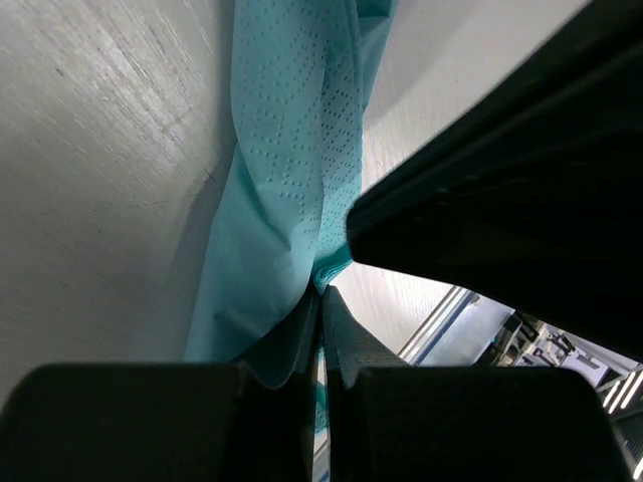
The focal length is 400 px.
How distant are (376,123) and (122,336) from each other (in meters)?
0.098

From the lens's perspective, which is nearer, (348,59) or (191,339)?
(348,59)

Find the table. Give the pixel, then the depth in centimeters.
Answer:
(100,150), 7.0 centimeters

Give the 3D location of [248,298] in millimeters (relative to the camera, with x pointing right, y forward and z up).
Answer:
(-21, 113, -15)

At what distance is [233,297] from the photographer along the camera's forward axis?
0.111 meters

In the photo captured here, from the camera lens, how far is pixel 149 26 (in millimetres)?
65

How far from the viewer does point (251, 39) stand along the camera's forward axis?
0.079 meters

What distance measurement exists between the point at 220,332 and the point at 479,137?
8.6 centimetres

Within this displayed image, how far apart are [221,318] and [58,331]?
0.041 meters

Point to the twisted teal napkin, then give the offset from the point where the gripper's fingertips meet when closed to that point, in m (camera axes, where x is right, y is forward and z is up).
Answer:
[287,170], offset (-0.007, -0.052, 0.036)

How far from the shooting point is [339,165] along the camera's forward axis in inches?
4.46

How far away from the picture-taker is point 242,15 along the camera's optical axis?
0.076 meters

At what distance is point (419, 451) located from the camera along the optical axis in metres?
0.030

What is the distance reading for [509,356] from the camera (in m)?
0.938

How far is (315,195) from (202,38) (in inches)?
1.82

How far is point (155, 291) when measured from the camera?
0.096 meters

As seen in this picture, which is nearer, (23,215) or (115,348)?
(23,215)

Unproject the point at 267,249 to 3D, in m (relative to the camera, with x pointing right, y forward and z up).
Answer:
(-0.015, 0.107, -0.001)

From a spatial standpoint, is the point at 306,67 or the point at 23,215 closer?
the point at 23,215
